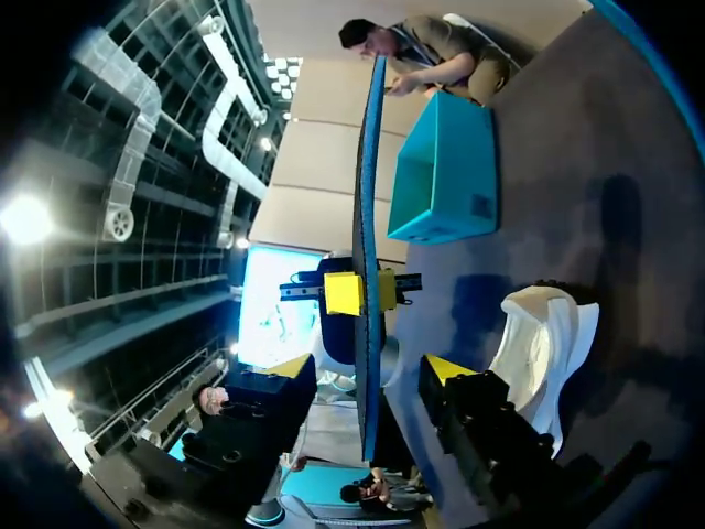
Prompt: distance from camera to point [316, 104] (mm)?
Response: 1981 mm from the camera.

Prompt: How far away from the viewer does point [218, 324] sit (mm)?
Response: 5609 mm from the camera.

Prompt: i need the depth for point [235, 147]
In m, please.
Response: It's about 4.583 m away.

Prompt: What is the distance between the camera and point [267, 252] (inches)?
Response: Close to 70.7 in.

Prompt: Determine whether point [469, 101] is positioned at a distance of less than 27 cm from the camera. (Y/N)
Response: N

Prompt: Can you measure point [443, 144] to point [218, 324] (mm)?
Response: Just about 7124 mm.

